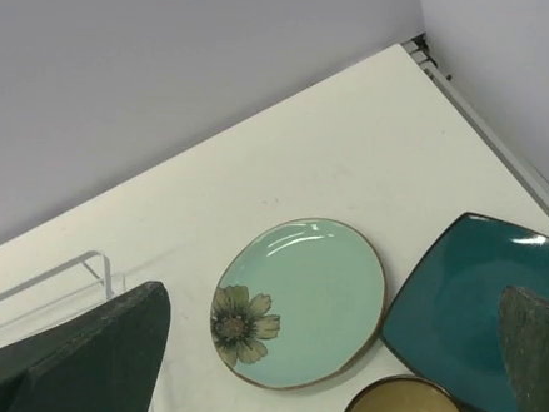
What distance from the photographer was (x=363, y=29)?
77.6 cm

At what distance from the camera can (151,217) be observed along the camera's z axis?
0.766 m

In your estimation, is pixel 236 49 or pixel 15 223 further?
pixel 15 223

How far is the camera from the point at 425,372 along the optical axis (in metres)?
0.482

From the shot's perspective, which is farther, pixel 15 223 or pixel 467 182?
pixel 15 223

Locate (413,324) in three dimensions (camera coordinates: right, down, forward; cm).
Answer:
(13.6, 11.6, 51.4)

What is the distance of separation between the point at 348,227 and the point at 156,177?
0.331 metres

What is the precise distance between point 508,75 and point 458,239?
0.208 m

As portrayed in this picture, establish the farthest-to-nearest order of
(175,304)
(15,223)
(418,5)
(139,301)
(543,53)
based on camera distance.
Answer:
(15,223) → (418,5) → (175,304) → (543,53) → (139,301)

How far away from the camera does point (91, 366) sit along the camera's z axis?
0.107 metres

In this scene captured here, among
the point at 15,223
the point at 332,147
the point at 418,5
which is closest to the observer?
the point at 332,147

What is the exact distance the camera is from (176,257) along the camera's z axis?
2.313 ft

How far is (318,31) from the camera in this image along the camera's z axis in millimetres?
760

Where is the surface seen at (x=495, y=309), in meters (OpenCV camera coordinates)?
(0.211, 0.099, 0.493)

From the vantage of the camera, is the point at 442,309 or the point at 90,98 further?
the point at 90,98

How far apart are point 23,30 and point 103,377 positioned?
0.643 metres

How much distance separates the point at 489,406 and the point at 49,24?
620 mm

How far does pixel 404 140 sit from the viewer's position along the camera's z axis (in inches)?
26.65

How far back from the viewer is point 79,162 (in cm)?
79.9

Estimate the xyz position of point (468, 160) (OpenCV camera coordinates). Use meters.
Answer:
(0.230, -0.054, 0.622)

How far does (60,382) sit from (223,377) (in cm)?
50.8

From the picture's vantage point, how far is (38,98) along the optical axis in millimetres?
719

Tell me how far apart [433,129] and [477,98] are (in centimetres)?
10.6
